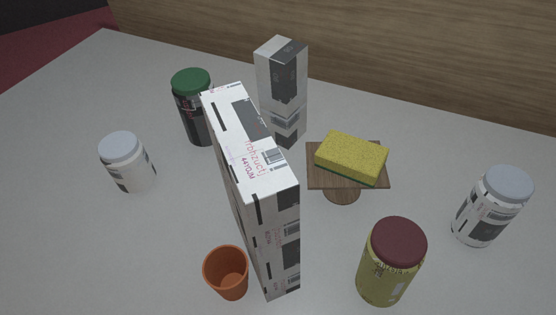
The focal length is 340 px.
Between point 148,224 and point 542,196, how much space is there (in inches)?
27.86

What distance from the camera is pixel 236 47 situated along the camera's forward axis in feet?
3.258

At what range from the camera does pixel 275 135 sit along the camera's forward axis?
2.309ft

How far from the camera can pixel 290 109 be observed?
2.091 feet

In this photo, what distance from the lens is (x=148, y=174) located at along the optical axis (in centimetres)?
64.4

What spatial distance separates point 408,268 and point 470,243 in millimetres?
208

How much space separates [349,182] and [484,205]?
0.628 feet

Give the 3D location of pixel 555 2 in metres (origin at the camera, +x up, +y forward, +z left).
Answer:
(0.271, 0.592, -0.484)

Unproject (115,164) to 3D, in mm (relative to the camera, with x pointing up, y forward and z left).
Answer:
(-12, 589, 283)

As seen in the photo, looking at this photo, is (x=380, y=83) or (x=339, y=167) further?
(x=380, y=83)

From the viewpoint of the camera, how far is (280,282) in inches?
18.62

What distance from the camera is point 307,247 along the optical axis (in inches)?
22.24

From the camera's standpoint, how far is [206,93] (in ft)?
1.360

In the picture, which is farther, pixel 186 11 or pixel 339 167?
pixel 186 11

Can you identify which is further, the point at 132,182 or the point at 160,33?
the point at 160,33

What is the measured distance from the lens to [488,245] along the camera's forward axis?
54.1 centimetres

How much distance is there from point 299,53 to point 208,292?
41.3 cm
